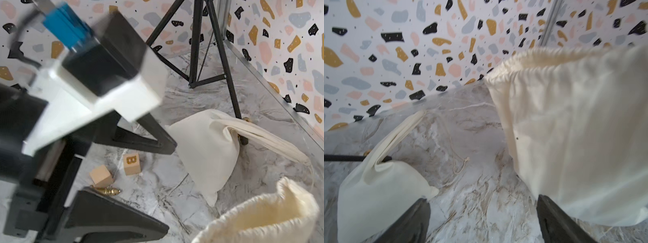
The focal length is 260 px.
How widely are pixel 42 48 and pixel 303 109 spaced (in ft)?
2.177

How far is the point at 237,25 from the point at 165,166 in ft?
1.584

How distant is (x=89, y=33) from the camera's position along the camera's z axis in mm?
132

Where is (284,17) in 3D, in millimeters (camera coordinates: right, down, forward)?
(307, -244, 586)

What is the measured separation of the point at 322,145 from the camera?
562 mm

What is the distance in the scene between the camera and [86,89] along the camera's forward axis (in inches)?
5.72

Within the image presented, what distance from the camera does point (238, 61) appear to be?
0.750m

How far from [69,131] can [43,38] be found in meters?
0.577

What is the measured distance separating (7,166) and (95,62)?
0.324ft

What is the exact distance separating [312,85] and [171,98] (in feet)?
1.175

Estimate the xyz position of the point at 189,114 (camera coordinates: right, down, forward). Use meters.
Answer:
(0.075, -0.017, 0.635)

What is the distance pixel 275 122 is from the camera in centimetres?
60.9

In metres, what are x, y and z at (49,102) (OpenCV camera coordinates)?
(-0.068, -0.012, 0.188)

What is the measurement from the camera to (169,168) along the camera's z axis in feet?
1.804

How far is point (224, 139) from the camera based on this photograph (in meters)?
0.452

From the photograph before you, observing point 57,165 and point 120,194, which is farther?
point 120,194

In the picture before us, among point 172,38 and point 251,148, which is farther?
point 172,38

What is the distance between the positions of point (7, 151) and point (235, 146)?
353mm

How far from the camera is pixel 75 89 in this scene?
14.4 cm

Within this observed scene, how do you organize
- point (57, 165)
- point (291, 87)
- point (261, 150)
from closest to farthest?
point (57, 165) → point (261, 150) → point (291, 87)

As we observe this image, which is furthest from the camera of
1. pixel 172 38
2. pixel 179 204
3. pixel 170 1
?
pixel 172 38

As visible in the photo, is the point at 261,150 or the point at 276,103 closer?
the point at 261,150

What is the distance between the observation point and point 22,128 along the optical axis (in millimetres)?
185
